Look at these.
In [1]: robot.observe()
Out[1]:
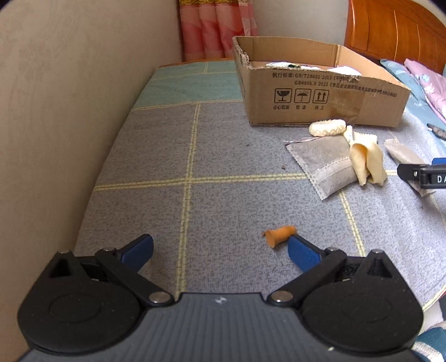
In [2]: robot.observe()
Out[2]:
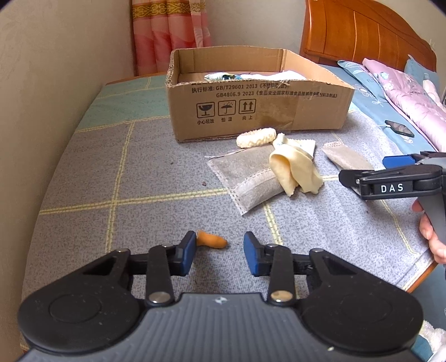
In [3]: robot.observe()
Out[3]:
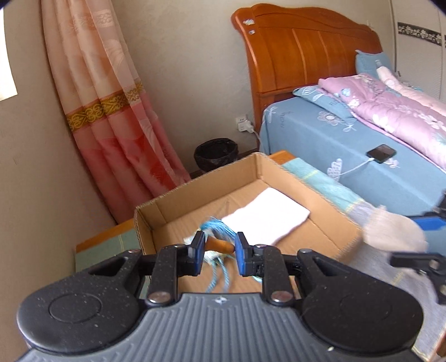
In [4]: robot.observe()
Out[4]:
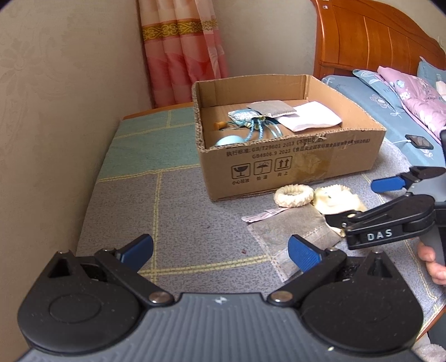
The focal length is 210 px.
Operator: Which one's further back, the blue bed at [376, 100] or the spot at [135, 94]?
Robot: The blue bed at [376, 100].
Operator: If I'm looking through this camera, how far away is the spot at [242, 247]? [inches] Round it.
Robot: 8 inches.
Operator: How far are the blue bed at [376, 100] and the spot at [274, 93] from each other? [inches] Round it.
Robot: 30 inches.
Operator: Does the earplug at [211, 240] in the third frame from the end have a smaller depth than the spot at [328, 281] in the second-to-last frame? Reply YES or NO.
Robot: NO.
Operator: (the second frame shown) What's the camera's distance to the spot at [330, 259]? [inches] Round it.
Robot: 3 inches.
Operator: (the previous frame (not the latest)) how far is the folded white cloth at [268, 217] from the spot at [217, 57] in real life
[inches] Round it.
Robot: 42 inches.
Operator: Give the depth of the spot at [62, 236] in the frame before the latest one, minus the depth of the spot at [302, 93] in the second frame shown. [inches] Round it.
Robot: 4 inches.
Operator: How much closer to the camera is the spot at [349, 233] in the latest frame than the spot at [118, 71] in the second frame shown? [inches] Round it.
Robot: 14 inches.
